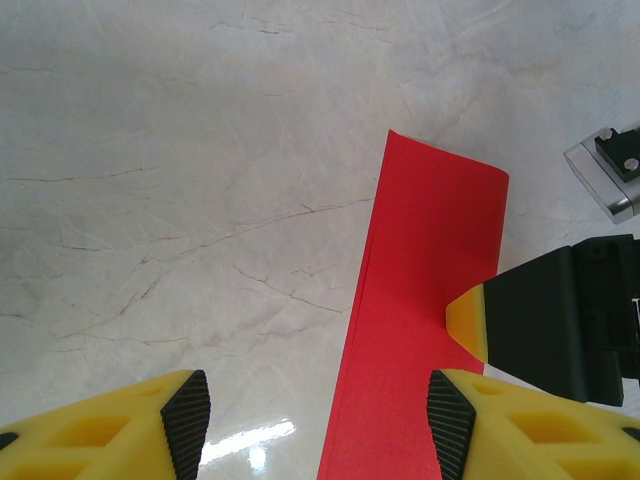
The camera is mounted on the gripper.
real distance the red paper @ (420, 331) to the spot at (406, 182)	80 mm
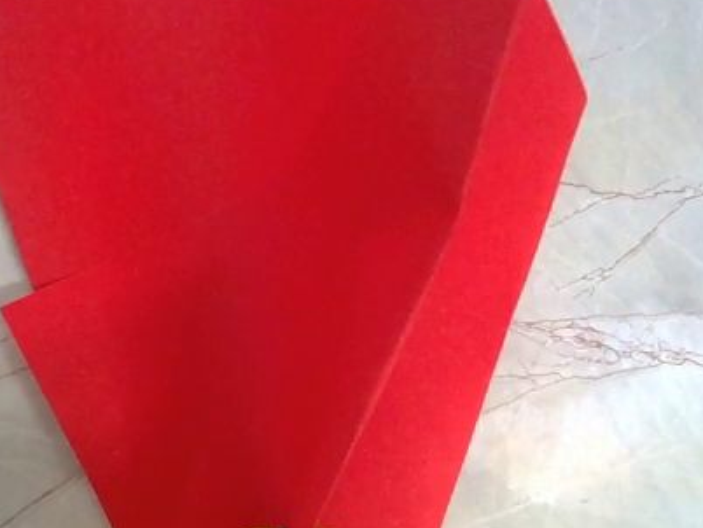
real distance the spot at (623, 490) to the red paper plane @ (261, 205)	86 mm
